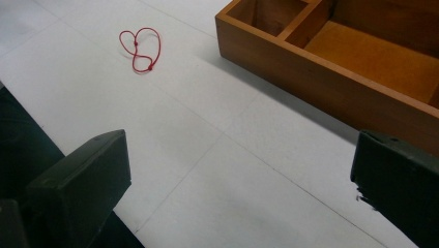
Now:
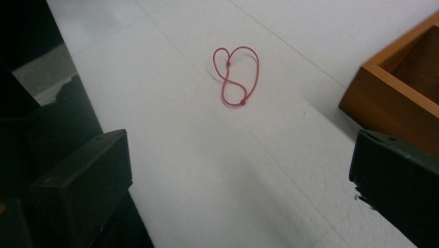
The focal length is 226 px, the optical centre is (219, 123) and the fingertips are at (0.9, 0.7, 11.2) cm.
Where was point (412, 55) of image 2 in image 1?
[258, 9]
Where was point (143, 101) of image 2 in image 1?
[66, 87]
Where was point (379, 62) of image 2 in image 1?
[226, 12]
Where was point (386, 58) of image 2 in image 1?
[231, 8]
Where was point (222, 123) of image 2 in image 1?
[135, 86]
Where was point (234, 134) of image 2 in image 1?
[146, 92]
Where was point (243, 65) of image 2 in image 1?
[148, 42]
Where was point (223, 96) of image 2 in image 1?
[134, 67]
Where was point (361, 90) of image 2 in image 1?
[225, 36]
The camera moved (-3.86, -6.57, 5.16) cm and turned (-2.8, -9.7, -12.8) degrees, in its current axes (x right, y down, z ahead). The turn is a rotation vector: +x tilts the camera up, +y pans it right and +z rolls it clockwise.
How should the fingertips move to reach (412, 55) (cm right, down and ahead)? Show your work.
In image 1: (258, 9)
Lens distortion: small
Without the rotation = (258, 9) rotated by (2.8, 9.7, 12.8) degrees = (329, 5)
Disparity in x = 329 − 412 = -83 px
Pixels from centre = 329 − 219 = 110 px
Depth = (focal length × move right − pixels from centre × move ahead) ÷ disparity = (226 × (-3.86) − 110 × 5.16) ÷ (-83) = (-872.36 − 567.6) ÷ (-83) = -1439.96 ÷ (-83) = 17.3 cm
Right of the camera ≈ 15.0 cm
Down from the camera ≈ -5.3 cm
From the fingertips = (right, down, depth) − fingertips = (15.0, -5.3, 17.3) − (0.9, 0.7, 11.2) = (14.1, -6.0, 6.1) cm
Between the fingers? no
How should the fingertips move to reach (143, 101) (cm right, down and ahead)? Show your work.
In image 1: (66, 87)
Lens distortion: small
Without the rotation = (66, 87) rotated by (2.8, 9.7, 12.8) degrees = (126, 53)
Disparity in y = 53 − 101 = -48 px
Pixels from centre = 53 − 123 = -70 px
Depth = (focal length × move down − pixels from centre × move ahead) ÷ disparity = (226 × (-6.57) − (-70) × 5.16) ÷ (-48) = (-1484.82 − (-361.2)) ÷ (-48) = -1123.62 ÷ (-48) = 23.4 cm
Right of the camera = (x − centre x) × depth ÷ focal length = (143 − 219) × 23.4 ÷ 226 = -7.9 cm
Down from the camera = (y − centre y) × depth ÷ focal length = (101 − 123) × 23.4 ÷ 226 = -2.3 cm
From the fingertips = (right, down, depth) − fingertips = (-7.9, -2.3, 23.4) − (0.9, 0.7, 11.2) = (-8.8, -3.0, 12.2) cm
Between the fingers? no
